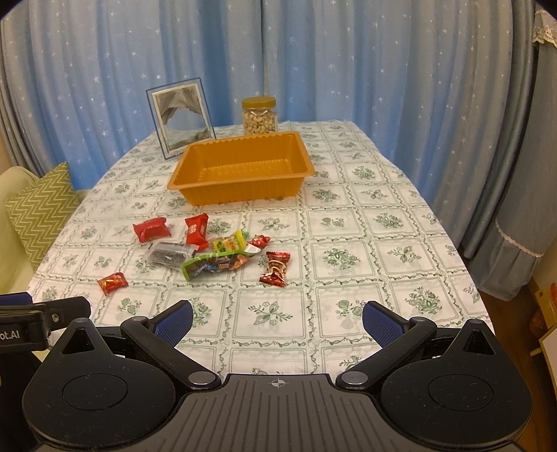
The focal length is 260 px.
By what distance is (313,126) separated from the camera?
847 millimetres

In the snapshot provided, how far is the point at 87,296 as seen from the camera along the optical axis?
1.081ft

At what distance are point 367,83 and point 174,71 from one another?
0.76 meters

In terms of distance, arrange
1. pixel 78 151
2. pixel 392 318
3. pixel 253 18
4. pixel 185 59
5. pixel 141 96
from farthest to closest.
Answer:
pixel 78 151
pixel 141 96
pixel 185 59
pixel 253 18
pixel 392 318

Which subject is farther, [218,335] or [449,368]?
[218,335]

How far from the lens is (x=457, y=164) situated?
1071 mm

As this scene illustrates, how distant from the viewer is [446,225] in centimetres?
128.5

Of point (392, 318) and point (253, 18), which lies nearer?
point (392, 318)

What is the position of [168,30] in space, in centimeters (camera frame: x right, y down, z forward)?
(-41.0, -79.0, 67.2)

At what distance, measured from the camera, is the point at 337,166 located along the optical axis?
22.86 inches

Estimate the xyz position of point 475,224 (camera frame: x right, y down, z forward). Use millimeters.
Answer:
(1131, -93, 1180)

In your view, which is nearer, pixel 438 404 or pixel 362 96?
pixel 438 404

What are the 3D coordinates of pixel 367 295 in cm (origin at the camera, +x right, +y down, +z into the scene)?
(11.5, 7.0, 31.9)

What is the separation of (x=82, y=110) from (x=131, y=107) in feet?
1.02

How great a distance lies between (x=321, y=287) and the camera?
0.33 m

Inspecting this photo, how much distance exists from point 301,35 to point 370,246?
840 mm

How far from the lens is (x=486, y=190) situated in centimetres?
104.1

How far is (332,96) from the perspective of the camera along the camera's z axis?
85.9 centimetres

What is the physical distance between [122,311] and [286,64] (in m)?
0.94

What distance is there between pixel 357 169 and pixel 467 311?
40.3cm

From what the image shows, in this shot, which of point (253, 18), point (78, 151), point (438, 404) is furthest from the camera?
point (78, 151)

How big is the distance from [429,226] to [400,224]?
0.06 m

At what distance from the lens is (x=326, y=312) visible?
0.30 m
